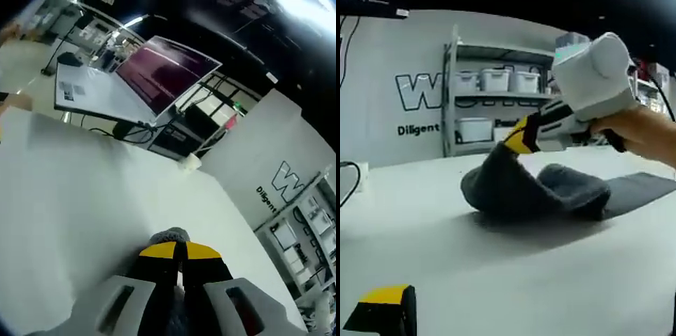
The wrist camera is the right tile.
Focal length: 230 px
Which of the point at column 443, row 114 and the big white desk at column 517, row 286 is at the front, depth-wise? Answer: the big white desk at column 517, row 286
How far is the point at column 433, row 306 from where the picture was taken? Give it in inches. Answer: about 7.4in
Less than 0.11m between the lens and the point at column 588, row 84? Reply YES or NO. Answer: NO
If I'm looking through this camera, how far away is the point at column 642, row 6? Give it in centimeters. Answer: about 224.1cm
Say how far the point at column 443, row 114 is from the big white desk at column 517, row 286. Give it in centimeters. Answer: about 269.7cm
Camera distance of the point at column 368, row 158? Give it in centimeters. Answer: about 231.8cm
